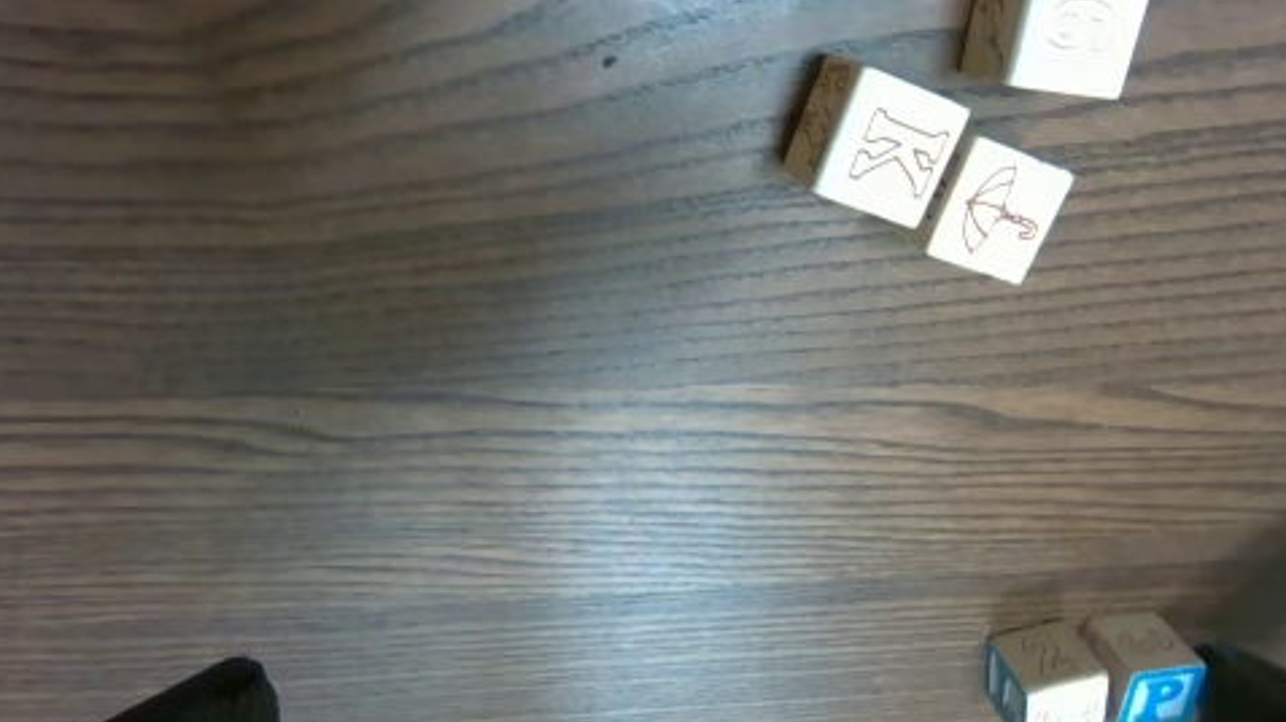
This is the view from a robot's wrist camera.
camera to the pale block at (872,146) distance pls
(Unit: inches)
Looks like 7.9 in.
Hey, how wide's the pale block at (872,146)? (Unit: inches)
I'd estimate 1.4 in.
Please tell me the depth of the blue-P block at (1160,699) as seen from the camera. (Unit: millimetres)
Estimated at 310 mm.
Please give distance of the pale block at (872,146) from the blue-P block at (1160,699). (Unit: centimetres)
Approximately 23.2 cm.
